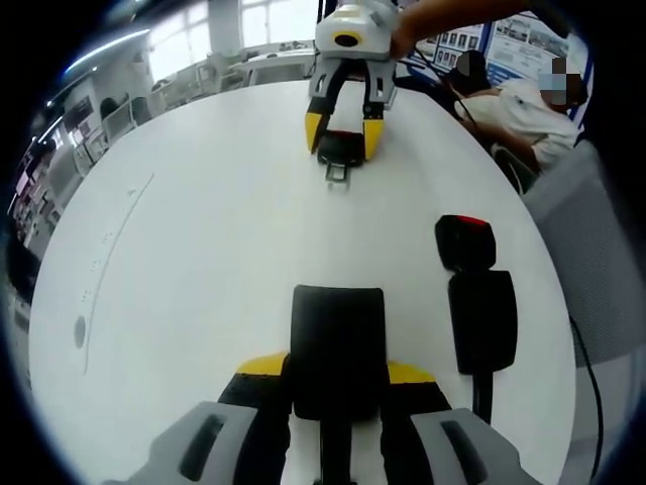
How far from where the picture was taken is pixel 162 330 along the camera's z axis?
12.3 centimetres

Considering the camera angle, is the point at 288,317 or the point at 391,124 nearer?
the point at 288,317

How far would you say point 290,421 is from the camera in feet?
0.33

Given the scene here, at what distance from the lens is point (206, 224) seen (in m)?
0.17

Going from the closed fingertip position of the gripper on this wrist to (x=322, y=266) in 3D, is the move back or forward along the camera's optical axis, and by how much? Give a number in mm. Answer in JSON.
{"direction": "forward", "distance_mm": 42}

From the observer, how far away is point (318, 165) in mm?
219

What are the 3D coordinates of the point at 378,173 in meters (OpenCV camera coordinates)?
(0.050, -0.094, 0.216)

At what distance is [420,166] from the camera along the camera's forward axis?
0.760 ft

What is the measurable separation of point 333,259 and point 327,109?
0.584ft

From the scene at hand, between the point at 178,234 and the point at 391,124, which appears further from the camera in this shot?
the point at 391,124

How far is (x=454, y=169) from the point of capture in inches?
9.33

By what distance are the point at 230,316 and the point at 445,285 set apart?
0.535 ft

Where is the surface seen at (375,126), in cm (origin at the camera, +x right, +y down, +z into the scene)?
(4.7, -14.3, 19.6)

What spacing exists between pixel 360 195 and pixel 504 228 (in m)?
0.18

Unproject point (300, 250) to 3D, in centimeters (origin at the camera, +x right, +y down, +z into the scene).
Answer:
(-2.5, -0.7, 16.4)

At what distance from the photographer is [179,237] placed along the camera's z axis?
6.57 inches

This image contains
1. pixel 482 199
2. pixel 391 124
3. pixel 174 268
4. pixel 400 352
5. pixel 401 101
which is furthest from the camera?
pixel 401 101

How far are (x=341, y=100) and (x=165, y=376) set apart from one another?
49.2 centimetres

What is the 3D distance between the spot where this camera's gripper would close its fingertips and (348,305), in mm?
36

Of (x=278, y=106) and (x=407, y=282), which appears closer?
(x=407, y=282)

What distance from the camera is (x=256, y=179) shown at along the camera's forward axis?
0.677 feet

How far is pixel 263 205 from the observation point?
0.613 feet

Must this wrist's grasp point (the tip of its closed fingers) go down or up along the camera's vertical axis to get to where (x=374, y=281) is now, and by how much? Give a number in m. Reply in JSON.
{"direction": "up", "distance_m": 0.042}

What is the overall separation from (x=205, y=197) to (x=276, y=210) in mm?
89

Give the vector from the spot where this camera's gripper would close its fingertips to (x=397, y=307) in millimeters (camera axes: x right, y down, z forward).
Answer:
(42, -25, 27)

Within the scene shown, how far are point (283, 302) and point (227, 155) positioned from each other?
0.22m

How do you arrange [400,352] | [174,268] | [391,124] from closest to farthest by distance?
[400,352], [174,268], [391,124]
